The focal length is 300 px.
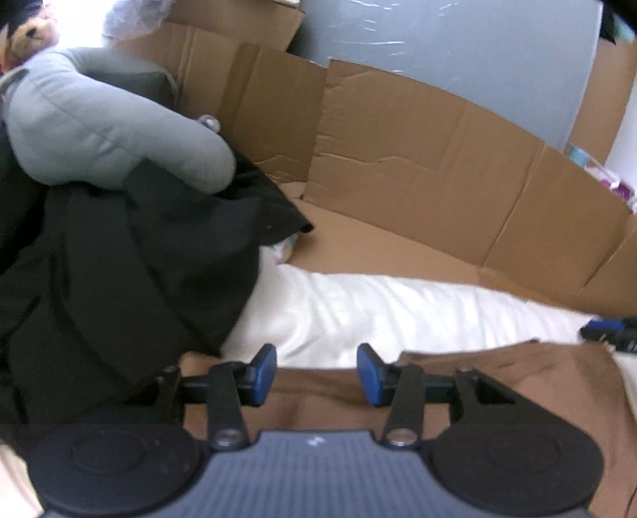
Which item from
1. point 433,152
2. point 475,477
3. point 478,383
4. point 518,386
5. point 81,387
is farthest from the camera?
point 433,152

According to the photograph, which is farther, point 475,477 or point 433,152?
point 433,152

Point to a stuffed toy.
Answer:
(28, 36)

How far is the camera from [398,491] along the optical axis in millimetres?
42

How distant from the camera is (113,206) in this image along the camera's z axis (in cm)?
15.8

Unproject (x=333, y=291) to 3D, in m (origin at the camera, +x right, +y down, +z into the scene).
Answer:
(0.018, 0.010, 0.270)

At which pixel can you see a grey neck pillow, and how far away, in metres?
[99,132], 0.139 metres

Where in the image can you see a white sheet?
(378,311)

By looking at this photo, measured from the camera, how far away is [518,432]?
0.051 metres

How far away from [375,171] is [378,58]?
0.493 ft

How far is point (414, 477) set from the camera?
45mm

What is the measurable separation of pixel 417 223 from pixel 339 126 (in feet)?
0.554

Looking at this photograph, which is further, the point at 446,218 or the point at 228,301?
the point at 446,218

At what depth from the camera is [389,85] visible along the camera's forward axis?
286mm

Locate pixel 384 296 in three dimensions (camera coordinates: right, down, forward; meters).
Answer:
(0.068, 0.016, 0.279)

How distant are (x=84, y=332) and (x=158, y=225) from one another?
0.261 feet

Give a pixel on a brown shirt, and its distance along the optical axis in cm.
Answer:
[517,378], 22.4 cm

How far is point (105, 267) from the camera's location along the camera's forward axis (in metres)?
0.143

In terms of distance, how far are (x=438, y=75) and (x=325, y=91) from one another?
142 mm

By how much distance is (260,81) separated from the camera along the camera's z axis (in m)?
0.307

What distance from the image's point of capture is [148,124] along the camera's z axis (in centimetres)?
16.2
